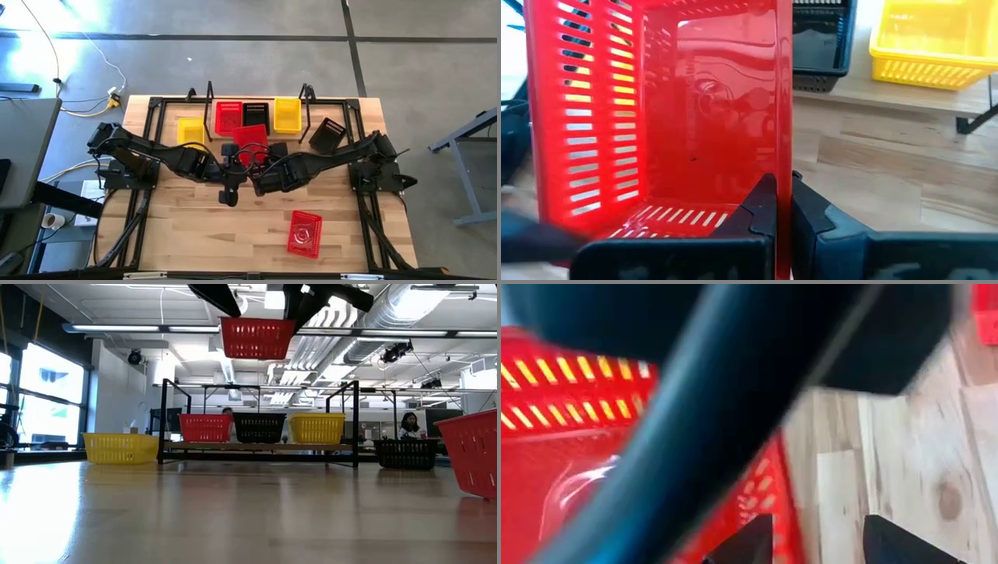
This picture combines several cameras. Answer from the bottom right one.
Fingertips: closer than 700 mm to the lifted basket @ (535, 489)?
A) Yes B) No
A
